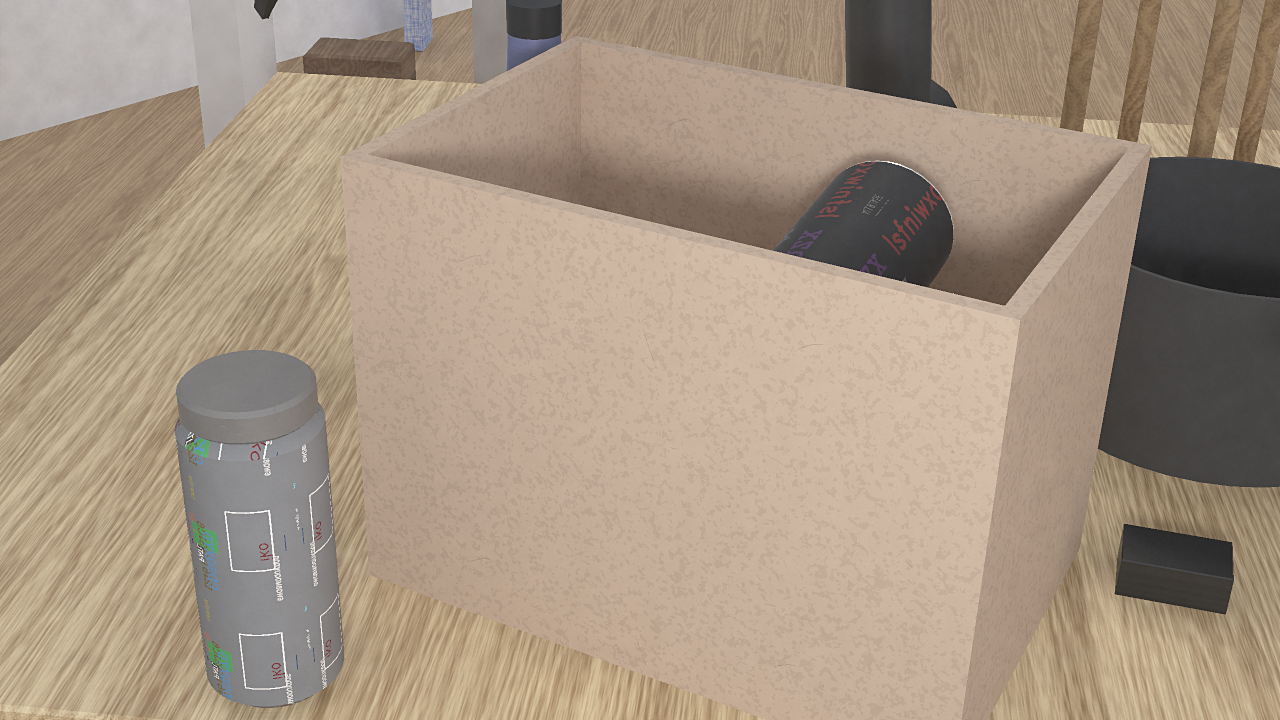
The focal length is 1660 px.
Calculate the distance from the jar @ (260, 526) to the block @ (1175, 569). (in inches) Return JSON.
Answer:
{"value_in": 17.0}
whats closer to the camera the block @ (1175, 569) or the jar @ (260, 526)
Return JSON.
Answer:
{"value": "jar"}
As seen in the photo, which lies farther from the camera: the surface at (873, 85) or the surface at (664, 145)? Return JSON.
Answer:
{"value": "surface at (873, 85)"}
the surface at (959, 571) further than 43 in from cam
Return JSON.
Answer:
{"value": false}
